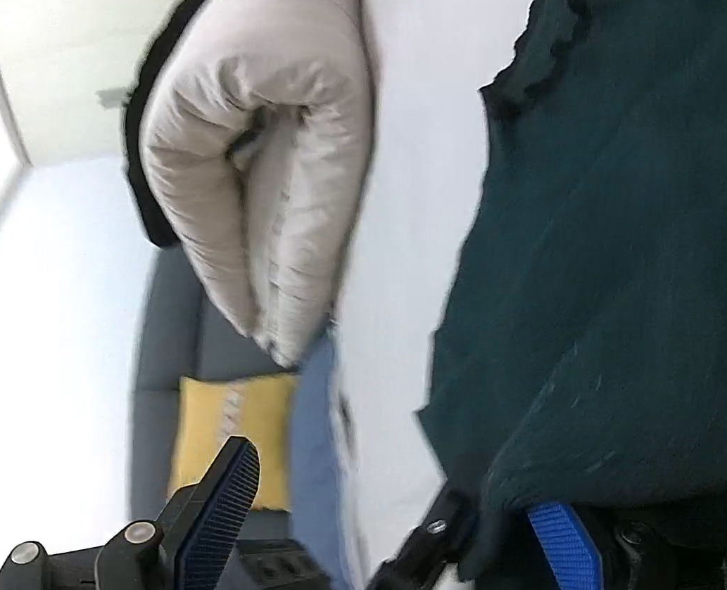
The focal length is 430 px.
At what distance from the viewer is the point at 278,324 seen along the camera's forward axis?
893 millimetres

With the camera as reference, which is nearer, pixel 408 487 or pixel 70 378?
pixel 408 487

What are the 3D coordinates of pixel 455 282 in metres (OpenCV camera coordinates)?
(0.059, -0.009, 0.277)

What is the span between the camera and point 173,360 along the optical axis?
121.2cm

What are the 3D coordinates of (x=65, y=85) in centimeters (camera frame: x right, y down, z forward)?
(-138.1, -100.8, 149.1)

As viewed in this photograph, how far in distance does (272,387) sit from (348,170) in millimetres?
648

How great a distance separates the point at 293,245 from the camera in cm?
67.9

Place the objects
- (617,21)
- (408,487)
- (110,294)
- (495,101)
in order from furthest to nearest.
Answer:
(110,294) > (408,487) > (495,101) > (617,21)

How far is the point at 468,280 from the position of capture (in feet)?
0.858

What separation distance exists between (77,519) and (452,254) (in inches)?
62.72

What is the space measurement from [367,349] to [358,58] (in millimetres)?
373

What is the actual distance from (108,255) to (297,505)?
140.6 centimetres

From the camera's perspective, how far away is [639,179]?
0.126 meters

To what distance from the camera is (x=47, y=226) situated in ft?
5.455

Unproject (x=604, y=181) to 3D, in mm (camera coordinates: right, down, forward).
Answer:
(89, -45, 141)

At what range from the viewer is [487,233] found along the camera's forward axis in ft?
0.789

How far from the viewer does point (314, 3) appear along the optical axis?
490 mm

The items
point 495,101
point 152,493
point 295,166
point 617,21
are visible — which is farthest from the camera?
point 152,493

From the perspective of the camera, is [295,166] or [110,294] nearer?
[295,166]

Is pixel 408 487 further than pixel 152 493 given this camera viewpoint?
No

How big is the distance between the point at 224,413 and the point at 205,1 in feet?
2.995

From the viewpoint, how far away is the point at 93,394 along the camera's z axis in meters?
1.355

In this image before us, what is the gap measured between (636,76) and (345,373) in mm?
686
